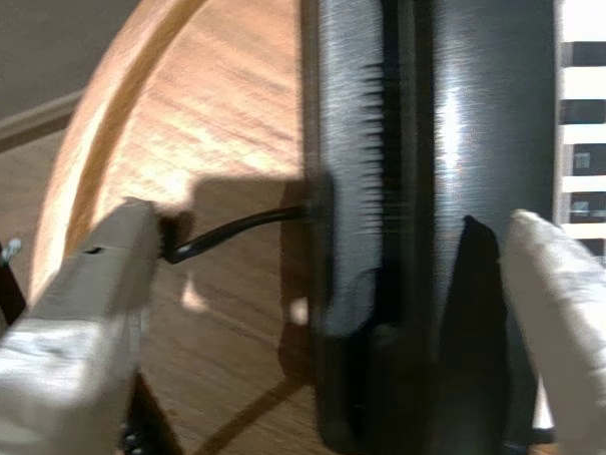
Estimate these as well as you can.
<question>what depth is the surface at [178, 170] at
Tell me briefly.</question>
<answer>It's 23.2 centimeters away.</answer>
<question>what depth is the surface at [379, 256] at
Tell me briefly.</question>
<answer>It's 20.2 centimeters away.</answer>
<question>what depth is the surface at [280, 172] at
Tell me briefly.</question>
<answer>It's 23.3 centimeters away.</answer>
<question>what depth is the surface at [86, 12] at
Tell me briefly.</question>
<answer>It's 52.0 centimeters away.</answer>
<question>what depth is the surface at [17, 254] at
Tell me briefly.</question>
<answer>It's 80.1 centimeters away.</answer>
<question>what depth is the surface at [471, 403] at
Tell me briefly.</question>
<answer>It's 17.3 centimeters away.</answer>
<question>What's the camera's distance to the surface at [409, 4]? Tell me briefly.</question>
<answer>Around 17.7 centimeters.</answer>
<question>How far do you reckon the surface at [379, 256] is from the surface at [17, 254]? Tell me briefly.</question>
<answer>Looks like 71.0 centimeters.</answer>
